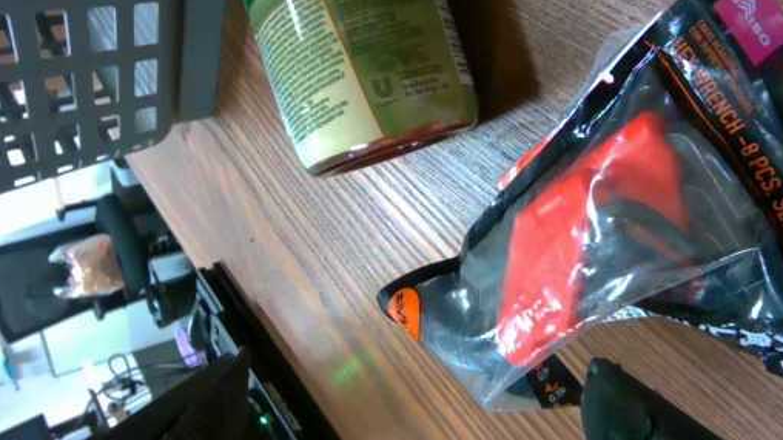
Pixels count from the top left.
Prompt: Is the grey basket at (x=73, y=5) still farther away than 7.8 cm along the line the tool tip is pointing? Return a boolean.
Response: True

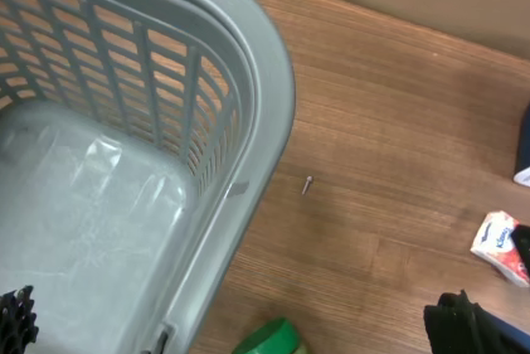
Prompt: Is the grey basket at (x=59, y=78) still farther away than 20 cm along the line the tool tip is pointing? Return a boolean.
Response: True

